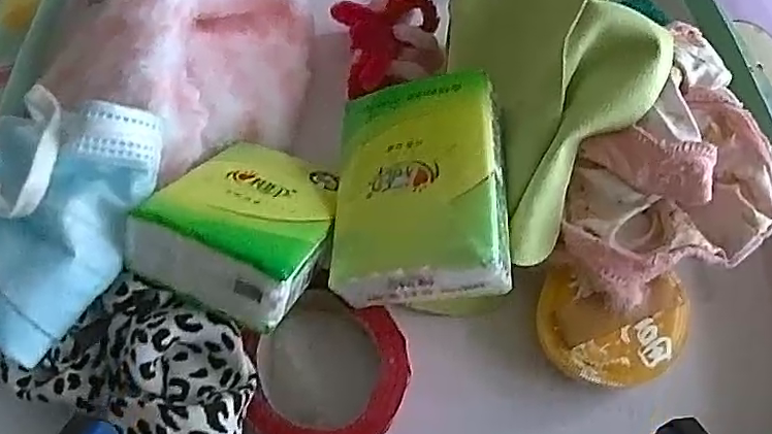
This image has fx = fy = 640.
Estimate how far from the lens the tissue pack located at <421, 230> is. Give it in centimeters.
16.4 centimeters
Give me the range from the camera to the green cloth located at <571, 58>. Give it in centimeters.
17.3 centimeters
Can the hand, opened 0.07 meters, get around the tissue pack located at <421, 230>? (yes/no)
yes
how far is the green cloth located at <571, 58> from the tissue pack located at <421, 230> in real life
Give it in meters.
0.068 meters
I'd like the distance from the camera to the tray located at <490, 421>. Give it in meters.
0.185 meters
